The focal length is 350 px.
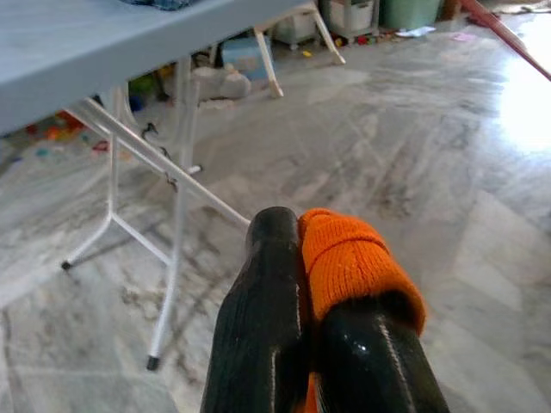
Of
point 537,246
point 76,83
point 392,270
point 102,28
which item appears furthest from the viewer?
point 537,246

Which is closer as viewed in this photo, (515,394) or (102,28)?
(102,28)

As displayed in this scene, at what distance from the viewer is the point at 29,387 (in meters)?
0.81

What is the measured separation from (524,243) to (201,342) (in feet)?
2.99

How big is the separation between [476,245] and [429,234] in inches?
4.97

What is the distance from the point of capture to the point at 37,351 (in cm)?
87.4

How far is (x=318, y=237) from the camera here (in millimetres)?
72

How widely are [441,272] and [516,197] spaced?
0.42 metres

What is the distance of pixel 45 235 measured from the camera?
1.17 metres

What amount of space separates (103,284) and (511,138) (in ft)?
4.94

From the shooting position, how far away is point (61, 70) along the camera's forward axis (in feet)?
1.15

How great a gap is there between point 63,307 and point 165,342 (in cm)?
33.6

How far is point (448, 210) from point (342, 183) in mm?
344

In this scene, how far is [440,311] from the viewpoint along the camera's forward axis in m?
0.85

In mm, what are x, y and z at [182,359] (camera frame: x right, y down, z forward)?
(-230, 367, 823)

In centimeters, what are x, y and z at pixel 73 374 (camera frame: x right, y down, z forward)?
(-48.8, 40.5, 82.4)

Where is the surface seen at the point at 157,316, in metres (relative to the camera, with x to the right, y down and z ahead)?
(-0.317, 0.292, 0.908)

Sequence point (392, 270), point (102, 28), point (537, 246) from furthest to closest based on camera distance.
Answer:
point (537, 246)
point (102, 28)
point (392, 270)

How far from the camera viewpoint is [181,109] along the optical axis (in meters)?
0.73

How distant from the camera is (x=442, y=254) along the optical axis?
0.96 m

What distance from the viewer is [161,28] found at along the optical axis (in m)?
0.41

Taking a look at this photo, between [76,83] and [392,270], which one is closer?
[392,270]
